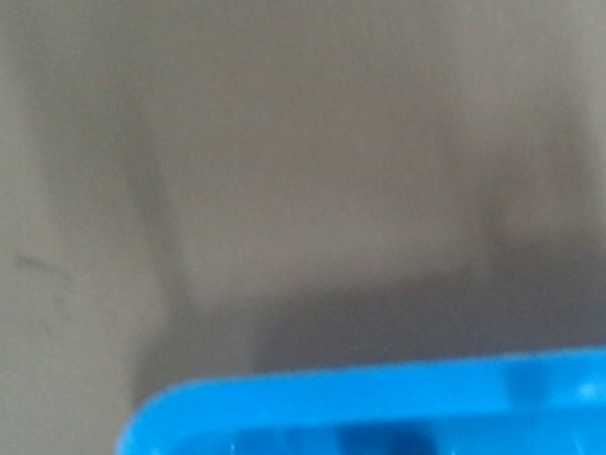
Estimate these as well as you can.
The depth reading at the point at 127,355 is 0.234 m.
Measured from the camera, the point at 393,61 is 0.190 m away.
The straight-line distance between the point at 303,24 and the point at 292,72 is 0.013 m.
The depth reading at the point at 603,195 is 0.181 m.
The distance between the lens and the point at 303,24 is 0.196 m.
